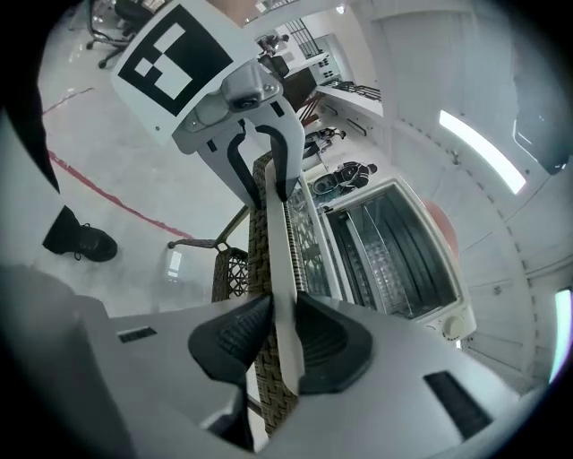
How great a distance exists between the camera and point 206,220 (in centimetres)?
84.6

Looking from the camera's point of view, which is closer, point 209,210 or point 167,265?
point 167,265

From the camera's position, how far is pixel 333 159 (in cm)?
400.7

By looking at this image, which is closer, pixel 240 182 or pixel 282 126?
pixel 282 126

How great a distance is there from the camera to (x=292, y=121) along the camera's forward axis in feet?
0.380

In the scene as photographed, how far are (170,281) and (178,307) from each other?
129 mm

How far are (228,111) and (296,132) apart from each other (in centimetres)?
7.0

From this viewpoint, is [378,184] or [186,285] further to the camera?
[186,285]

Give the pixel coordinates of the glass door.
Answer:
[397,241]

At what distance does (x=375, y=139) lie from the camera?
3.313 metres

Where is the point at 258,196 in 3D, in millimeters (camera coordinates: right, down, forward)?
(-36, -40, 170)

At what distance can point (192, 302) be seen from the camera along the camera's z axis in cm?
55.4

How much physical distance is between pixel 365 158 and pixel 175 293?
15.706ft

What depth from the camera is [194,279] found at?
62.1 cm

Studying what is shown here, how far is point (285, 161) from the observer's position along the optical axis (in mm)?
143

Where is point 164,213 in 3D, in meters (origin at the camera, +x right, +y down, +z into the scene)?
(-0.659, -0.075, 0.585)

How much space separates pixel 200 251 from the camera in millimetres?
725

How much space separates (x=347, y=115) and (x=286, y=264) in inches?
243.14
